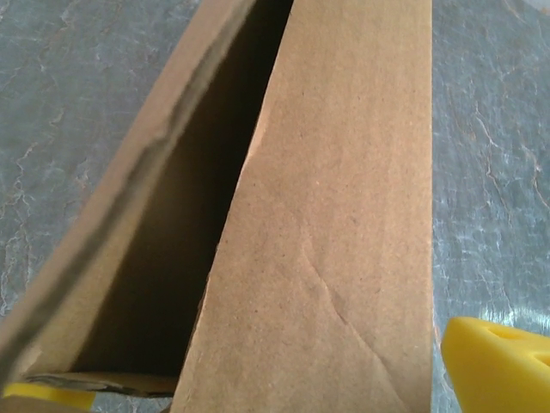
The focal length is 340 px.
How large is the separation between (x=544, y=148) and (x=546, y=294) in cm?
18.7

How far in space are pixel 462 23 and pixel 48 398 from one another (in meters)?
0.56

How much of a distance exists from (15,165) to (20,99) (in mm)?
51

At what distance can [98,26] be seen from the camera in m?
0.27

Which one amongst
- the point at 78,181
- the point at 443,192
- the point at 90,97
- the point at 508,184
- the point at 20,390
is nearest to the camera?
the point at 20,390

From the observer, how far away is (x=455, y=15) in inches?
17.77

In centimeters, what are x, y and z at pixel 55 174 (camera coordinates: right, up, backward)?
(-14.0, 2.1, -21.8)

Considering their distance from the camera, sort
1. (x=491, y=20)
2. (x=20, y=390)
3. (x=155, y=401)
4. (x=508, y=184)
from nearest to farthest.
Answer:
1. (x=20, y=390)
2. (x=155, y=401)
3. (x=508, y=184)
4. (x=491, y=20)

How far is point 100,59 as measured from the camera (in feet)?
0.85

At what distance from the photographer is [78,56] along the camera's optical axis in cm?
25.4

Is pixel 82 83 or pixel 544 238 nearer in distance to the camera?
pixel 82 83

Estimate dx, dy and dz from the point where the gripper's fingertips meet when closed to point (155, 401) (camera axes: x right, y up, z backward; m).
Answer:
(-0.066, -0.075, -0.096)

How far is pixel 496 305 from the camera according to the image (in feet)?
0.95

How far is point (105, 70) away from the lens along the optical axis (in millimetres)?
257

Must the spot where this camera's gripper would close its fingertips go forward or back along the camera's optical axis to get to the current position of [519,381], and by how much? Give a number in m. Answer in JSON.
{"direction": "back", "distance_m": 0.027}

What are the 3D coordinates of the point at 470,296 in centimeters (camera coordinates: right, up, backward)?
(17.0, -7.6, -28.5)

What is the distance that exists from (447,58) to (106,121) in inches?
15.33

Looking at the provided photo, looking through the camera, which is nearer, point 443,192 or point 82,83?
point 82,83

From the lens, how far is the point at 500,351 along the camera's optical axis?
72 mm

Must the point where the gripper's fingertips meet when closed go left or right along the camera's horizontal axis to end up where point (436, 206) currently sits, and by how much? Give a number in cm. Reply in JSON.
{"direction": "right", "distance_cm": 15.1}

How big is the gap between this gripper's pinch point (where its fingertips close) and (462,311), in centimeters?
24.7

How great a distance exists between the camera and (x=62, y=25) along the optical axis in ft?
0.85

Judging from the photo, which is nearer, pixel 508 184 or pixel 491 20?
pixel 508 184

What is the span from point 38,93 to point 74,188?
0.08m

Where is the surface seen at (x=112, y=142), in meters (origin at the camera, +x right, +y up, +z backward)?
(-0.112, 0.046, -0.237)

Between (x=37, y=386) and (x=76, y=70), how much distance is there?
24.9 cm

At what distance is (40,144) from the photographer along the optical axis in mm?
222
